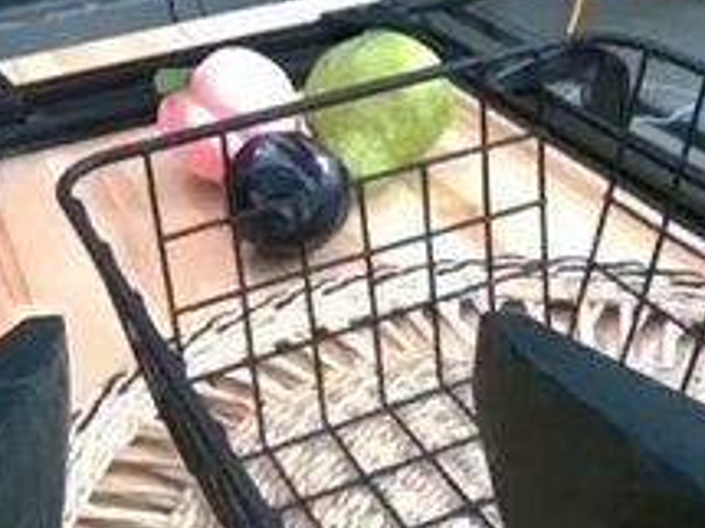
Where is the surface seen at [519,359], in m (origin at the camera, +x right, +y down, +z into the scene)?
(0.014, 0.008, 0.099)

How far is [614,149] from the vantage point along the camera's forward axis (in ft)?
1.920

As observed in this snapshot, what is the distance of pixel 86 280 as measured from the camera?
507 mm

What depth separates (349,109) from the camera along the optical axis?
0.549 meters

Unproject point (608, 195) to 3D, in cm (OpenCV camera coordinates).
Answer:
(11.4, -3.3, 51.1)

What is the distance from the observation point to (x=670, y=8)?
122.22 inches

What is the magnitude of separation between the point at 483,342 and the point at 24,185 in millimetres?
528

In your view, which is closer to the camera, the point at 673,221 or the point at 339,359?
the point at 339,359

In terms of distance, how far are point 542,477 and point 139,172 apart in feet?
1.719

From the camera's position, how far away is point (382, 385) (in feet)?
1.395

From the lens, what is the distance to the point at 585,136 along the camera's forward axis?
1.984ft

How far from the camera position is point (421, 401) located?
1.391 feet

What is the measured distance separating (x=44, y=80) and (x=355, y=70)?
9.90 inches

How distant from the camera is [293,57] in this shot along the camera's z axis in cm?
70.8

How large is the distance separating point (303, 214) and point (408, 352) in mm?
84

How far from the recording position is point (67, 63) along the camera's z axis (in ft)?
2.431

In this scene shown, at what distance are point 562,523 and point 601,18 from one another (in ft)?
10.259

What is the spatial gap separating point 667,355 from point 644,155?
0.151 meters

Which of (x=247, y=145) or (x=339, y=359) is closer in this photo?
(x=339, y=359)

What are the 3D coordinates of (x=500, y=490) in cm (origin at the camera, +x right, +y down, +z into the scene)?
(1.3, 2.1, 10.5)
